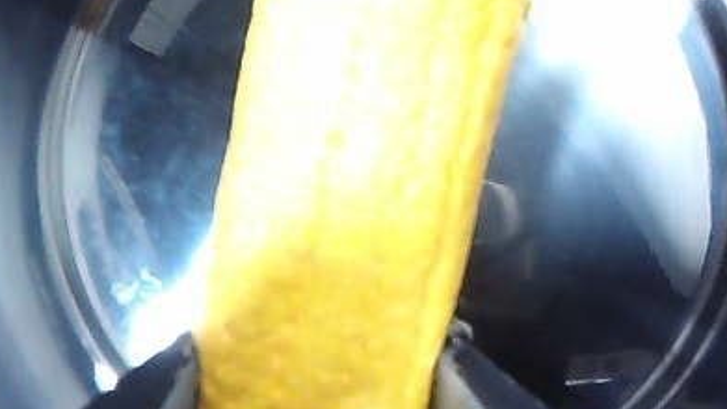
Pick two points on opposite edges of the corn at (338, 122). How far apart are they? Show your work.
Real span ≈ 3.5 cm
Opposite edges: (234, 104), (489, 150)
Span in pixels = √((489 − 234)² + (150 − 104)²) = 259 px
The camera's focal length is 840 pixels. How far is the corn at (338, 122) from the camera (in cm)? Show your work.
Depth = focal length × real span / span in pixels = 840 × 3.5 / 259 = 11.4 cm
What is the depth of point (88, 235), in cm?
18.6
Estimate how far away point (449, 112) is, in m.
0.11
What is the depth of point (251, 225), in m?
0.11
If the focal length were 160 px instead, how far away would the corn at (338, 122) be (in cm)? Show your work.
Depth = focal length × real span / span in pixels = 160 × 3.5 / 259 = 2.2 cm
